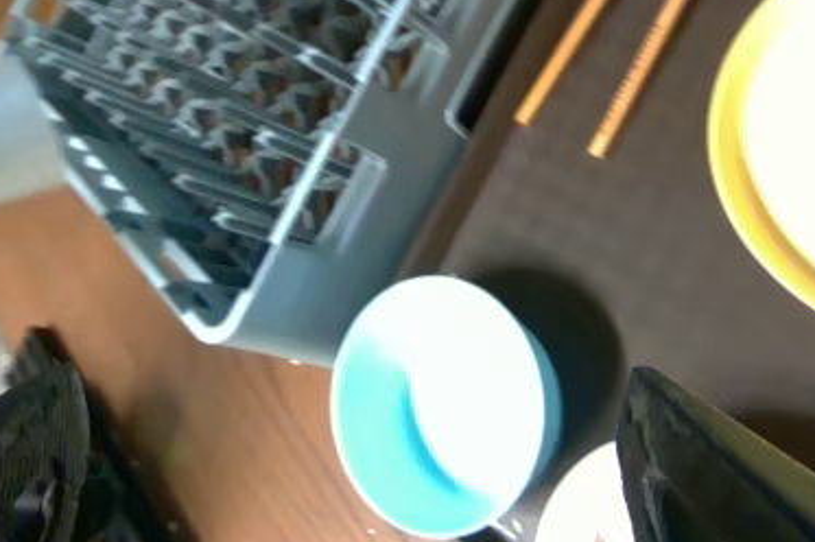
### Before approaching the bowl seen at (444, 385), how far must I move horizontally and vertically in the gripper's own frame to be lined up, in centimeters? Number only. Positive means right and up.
(5, -19)

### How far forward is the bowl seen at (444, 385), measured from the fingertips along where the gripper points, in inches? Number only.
9

